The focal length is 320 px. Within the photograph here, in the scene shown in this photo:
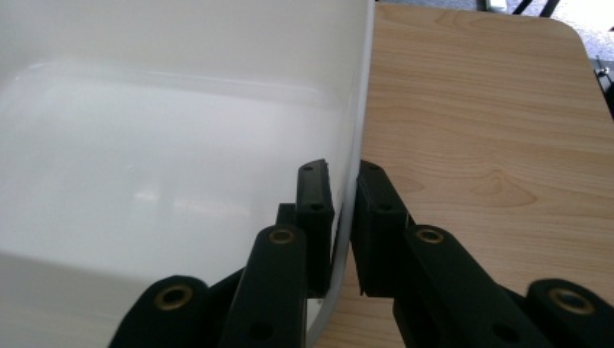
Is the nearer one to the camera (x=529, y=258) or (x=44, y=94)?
(x=529, y=258)

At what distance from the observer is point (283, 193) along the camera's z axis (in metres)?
0.19

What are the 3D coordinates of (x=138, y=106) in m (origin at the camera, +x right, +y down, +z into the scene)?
(-0.123, -0.049, 0.228)

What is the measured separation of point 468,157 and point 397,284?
15.6 centimetres

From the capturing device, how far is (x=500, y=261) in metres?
0.17

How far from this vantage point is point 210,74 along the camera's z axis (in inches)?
9.38

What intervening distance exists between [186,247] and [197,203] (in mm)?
27

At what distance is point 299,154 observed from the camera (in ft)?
0.68

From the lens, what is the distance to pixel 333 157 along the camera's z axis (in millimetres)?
203

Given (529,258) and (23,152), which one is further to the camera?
(23,152)

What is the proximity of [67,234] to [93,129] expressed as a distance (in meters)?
0.08

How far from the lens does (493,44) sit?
0.847ft

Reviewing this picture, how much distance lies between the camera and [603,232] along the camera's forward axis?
6.95 inches

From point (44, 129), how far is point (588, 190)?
14.05 inches

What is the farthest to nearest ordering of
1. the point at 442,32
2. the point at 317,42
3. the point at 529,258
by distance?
the point at 442,32
the point at 317,42
the point at 529,258

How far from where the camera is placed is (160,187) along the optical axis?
19.6 centimetres

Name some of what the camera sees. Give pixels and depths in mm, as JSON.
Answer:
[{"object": "bin", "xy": [181, 145], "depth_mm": 211}]

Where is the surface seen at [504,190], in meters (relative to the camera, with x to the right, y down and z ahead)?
(0.121, 0.010, 0.191)
